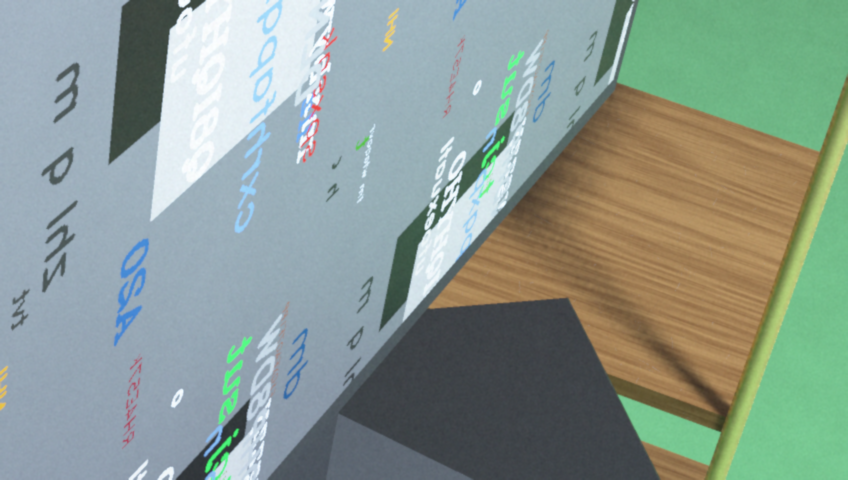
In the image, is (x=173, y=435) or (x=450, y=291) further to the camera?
(x=450, y=291)

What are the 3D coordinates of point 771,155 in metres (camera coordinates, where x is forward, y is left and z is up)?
(1.470, -0.243, 0.059)

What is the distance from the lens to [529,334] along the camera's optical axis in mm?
969

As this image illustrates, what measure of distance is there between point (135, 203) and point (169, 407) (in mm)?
96

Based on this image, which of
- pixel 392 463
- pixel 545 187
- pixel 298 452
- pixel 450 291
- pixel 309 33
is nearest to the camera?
pixel 309 33

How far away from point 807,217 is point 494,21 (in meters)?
0.48

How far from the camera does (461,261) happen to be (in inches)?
31.75

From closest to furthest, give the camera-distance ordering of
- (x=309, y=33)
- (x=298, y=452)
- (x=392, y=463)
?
(x=309, y=33) → (x=298, y=452) → (x=392, y=463)

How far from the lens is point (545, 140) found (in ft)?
2.77

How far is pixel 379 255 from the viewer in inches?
27.69

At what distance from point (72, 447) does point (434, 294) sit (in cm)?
27.7

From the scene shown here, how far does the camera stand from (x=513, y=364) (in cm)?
95.2

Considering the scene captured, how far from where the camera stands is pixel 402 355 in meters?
0.94

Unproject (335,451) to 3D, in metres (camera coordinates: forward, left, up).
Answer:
(0.877, 0.037, -0.088)

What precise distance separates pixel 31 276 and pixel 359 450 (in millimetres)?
423

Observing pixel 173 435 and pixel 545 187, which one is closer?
pixel 173 435

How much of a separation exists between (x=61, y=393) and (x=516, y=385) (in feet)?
1.48

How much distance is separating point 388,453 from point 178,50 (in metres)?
0.42

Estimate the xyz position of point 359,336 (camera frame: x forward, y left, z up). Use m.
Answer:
(0.722, 0.022, -0.033)

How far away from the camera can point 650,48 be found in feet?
9.04

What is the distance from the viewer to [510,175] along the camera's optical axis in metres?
0.82

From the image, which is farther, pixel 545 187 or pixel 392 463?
pixel 545 187

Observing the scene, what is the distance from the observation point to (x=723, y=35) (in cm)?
281.0
